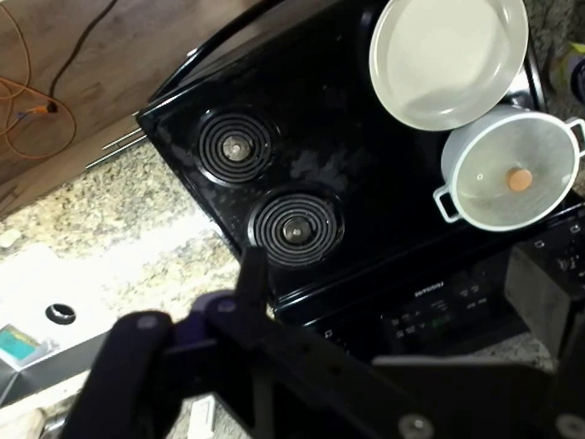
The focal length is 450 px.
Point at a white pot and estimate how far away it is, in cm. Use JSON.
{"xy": [515, 171], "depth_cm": 88.2}
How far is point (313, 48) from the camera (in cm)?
87.3
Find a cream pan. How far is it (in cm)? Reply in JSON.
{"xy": [446, 54], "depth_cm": 89.2}
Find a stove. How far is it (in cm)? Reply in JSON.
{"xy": [336, 140], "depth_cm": 96.3}
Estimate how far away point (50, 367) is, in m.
1.248
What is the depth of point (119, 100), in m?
1.740
